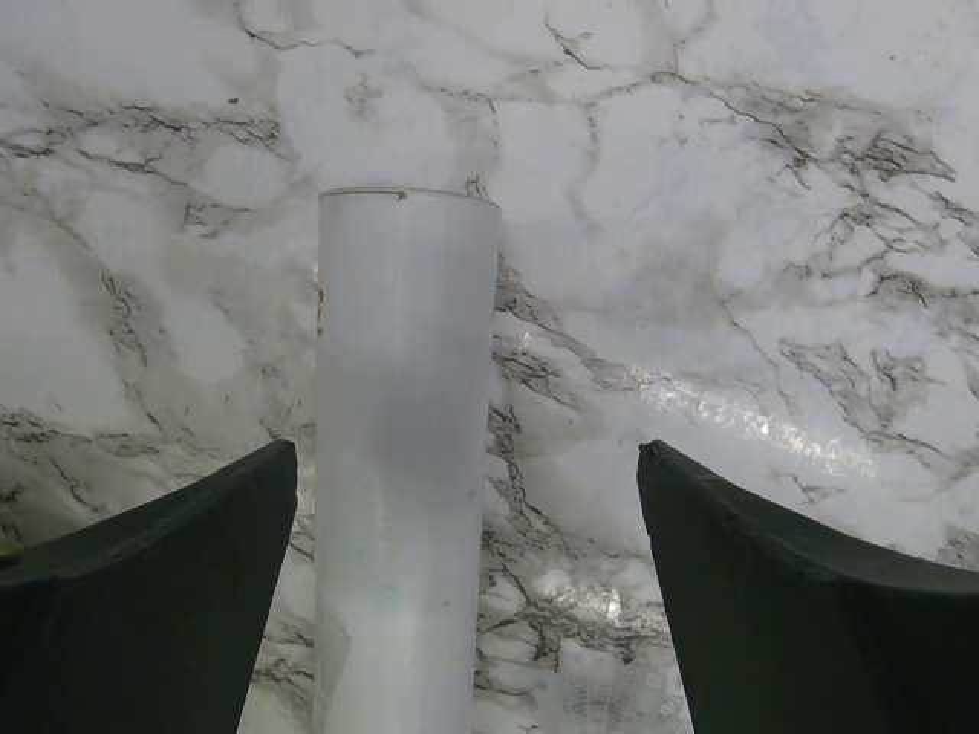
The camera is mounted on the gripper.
- What depth direction, closer to the camera or farther from it, takes the white tube at column 406, row 253 to the small white feathered shuttlecock at column 597, row 695?
- Farther
- With the small white feathered shuttlecock at column 597, row 695 as the goal, is the required motion of the white tube at column 406, row 253 to the left or to the right in the image?
- Right
- which way does the white tube at column 406, row 253 move in the image to get to the small white feathered shuttlecock at column 597, row 695, up or down?
- Down
